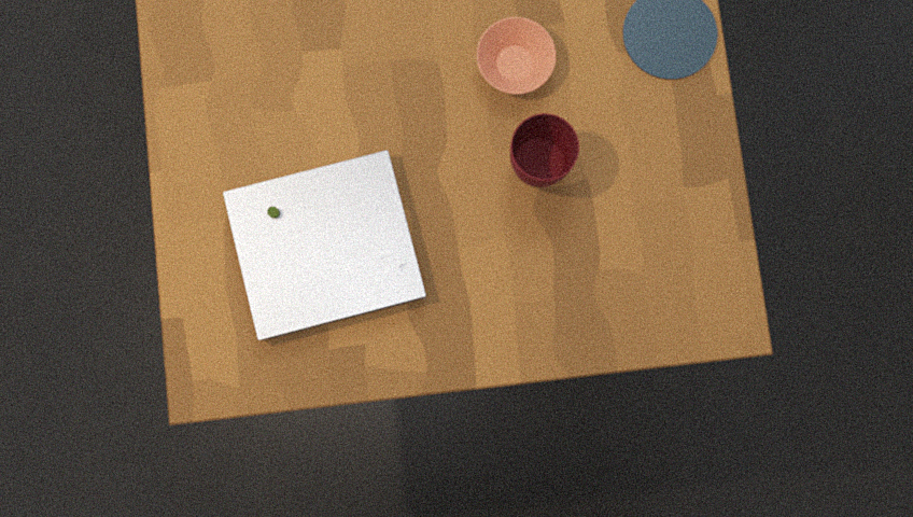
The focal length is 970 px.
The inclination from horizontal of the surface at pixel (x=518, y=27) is 51°.
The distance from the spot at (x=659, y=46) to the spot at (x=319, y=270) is 0.421 m.
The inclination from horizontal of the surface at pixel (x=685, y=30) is 0°.
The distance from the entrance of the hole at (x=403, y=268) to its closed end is 0.007 m.
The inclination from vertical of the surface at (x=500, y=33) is 39°.
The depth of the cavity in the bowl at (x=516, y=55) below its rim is 0.025 m.
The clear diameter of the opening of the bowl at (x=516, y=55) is 0.078 m.
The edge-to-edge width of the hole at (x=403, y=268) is 0.009 m.
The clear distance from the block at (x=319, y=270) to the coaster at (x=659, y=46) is 0.270 m.
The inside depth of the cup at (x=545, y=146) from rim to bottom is 0.068 m.
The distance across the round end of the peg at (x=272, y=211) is 0.012 m.
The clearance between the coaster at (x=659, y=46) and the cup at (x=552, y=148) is 0.119 m.
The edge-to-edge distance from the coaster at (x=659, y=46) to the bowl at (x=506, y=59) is 0.080 m.
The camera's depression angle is 83°.
